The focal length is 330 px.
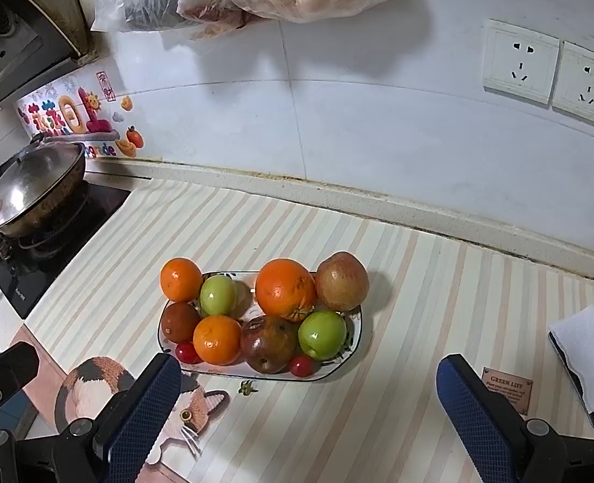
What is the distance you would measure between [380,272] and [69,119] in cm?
94.1

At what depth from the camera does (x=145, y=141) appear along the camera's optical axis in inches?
27.12

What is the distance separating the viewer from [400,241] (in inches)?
19.72

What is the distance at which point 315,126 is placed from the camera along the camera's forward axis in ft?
1.584

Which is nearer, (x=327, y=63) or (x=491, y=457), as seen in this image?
(x=491, y=457)

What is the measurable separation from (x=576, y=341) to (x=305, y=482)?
387mm

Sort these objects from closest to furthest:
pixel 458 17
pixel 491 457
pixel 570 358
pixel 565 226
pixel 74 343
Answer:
pixel 491 457, pixel 458 17, pixel 570 358, pixel 565 226, pixel 74 343

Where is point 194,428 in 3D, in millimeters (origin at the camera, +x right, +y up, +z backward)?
(-127, -223, -341)

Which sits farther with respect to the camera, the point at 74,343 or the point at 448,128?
the point at 74,343

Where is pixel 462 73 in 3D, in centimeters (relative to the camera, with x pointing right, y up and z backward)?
(19.3, 20.3, -32.3)

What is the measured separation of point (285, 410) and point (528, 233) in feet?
1.410

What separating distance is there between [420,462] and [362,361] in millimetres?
143

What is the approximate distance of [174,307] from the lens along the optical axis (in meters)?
0.403

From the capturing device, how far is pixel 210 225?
0.594 metres

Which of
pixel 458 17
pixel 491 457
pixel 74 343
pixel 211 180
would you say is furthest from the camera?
pixel 211 180

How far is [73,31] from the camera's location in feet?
1.459

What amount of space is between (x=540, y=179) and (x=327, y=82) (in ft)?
1.055

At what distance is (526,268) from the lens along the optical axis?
0.425m

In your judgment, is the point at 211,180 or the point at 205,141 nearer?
the point at 205,141

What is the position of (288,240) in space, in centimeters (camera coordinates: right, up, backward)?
(-1.4, 0.2, -53.9)

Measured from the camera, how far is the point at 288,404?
13.89 inches

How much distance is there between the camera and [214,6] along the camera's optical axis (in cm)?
29.2

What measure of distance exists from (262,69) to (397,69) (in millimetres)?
196
